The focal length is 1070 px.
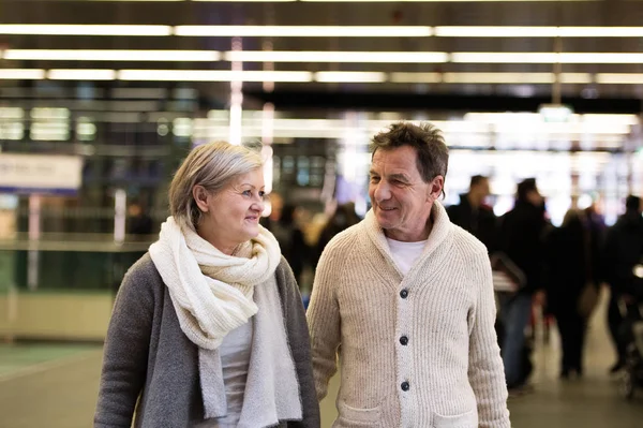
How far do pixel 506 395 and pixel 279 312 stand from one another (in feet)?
2.46

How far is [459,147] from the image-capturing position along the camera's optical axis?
27.7 metres

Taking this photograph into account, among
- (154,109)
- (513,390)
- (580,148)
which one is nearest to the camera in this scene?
(513,390)

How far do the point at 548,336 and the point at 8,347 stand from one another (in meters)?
6.39

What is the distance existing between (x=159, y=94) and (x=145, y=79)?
0.92 feet

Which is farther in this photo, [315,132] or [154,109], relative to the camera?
[315,132]

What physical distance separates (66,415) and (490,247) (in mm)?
3482

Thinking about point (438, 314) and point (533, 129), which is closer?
point (438, 314)

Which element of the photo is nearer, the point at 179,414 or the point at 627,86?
the point at 179,414

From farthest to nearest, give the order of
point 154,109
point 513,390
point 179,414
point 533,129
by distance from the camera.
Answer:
1. point 533,129
2. point 154,109
3. point 513,390
4. point 179,414

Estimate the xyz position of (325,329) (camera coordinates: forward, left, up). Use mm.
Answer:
(3053, -11, -331)

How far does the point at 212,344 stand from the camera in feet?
8.48

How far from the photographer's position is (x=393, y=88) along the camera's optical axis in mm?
15516

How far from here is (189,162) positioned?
2752 millimetres

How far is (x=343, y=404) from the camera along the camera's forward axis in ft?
9.53

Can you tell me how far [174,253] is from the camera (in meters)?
2.63

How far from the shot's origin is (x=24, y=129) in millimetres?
13312

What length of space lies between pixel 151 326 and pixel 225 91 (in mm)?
13613

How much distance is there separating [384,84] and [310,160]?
13.7m

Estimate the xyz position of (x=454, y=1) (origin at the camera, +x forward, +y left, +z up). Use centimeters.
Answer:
(916, -115, 182)

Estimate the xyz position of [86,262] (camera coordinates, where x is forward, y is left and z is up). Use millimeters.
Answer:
(12258, 2703, -554)

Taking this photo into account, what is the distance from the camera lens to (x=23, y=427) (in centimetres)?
722

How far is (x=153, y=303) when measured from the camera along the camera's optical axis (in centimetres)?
263
